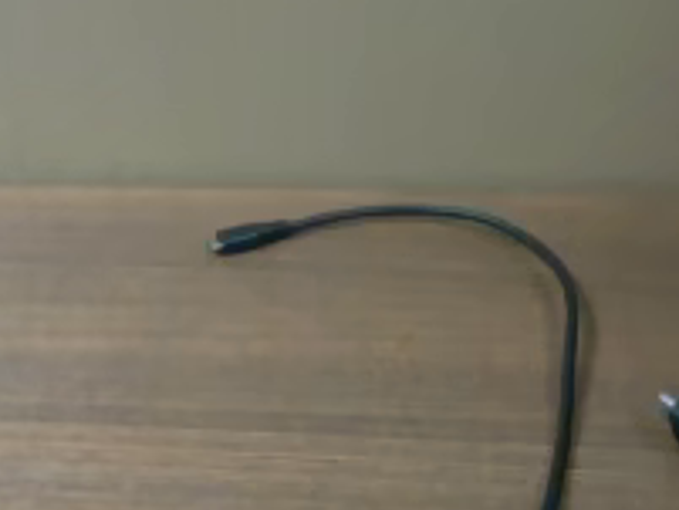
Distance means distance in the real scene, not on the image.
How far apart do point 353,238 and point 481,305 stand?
3.68 inches

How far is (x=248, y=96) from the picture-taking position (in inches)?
24.47

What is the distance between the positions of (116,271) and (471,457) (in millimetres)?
221

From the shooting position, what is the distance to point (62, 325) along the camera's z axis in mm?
503

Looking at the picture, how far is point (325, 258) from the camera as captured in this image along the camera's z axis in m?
0.56

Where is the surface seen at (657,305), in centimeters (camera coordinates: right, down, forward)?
(14.9, 2.3, 51.0)

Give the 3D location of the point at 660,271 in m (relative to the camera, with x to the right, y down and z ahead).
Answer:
(0.158, 0.008, 0.537)

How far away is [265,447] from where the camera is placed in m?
0.42

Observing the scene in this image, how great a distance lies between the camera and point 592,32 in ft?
1.94

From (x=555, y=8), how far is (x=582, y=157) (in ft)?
0.29

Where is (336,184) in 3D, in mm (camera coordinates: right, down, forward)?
(-2, -42, 640)

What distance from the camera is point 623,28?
1.935 ft

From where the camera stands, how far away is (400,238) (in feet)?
1.89

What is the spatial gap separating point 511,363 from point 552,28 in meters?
0.21

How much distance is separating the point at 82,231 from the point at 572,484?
1.023 feet

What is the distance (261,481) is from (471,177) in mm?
285

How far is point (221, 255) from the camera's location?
56.5 cm

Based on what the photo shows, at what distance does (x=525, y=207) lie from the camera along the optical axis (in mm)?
608
